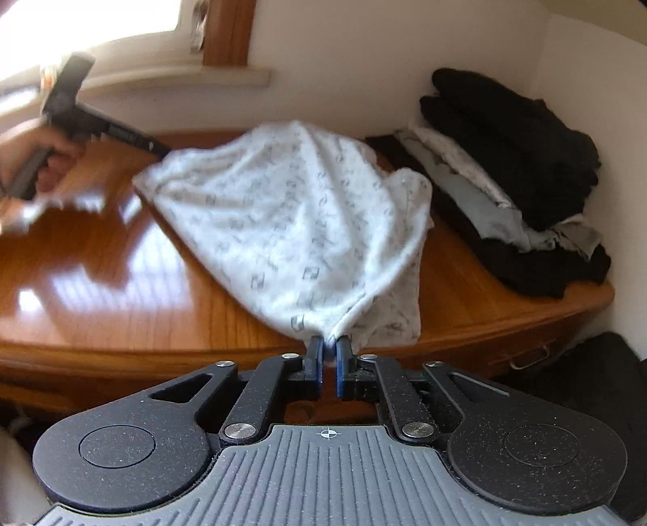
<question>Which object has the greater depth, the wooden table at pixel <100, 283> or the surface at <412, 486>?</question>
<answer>The wooden table at pixel <100, 283></answer>
